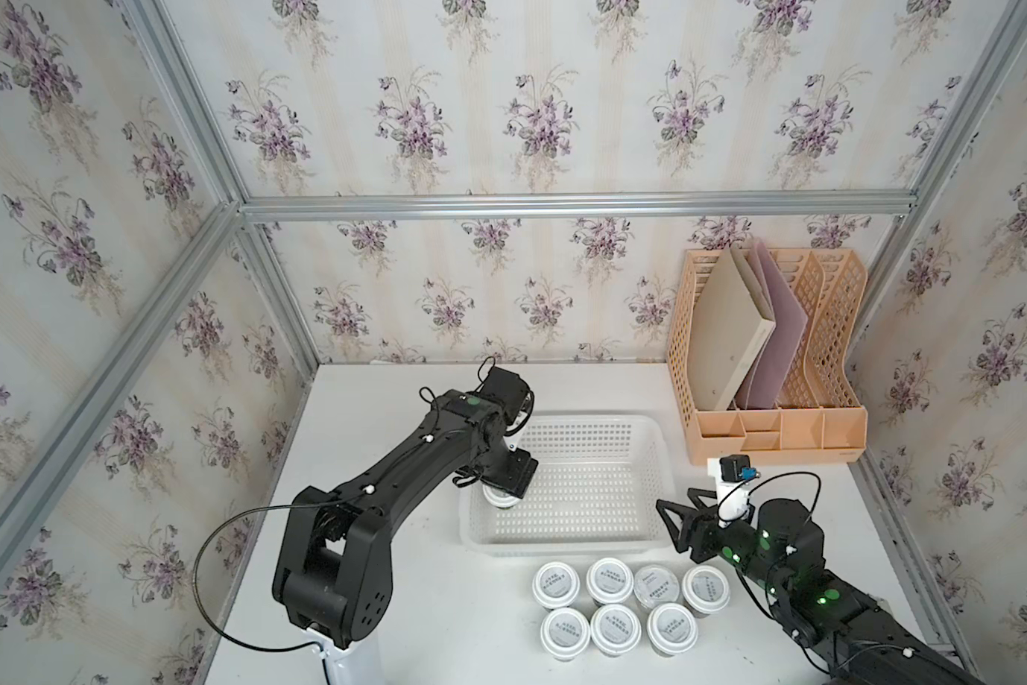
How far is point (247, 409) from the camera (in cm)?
101.9
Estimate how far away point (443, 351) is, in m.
1.238
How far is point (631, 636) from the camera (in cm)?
77.8
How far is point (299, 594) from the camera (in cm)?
50.0
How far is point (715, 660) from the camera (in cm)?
82.9
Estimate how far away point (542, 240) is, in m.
1.059
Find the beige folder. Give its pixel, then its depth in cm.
(730, 307), 99.4 cm
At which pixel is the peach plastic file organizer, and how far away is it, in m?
(759, 341), 0.901 m
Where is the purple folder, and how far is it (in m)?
(762, 382), 1.054 m
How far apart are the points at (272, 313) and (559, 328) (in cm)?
59.1
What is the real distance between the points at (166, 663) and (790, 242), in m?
1.270
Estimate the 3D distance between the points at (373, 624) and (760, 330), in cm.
71.2
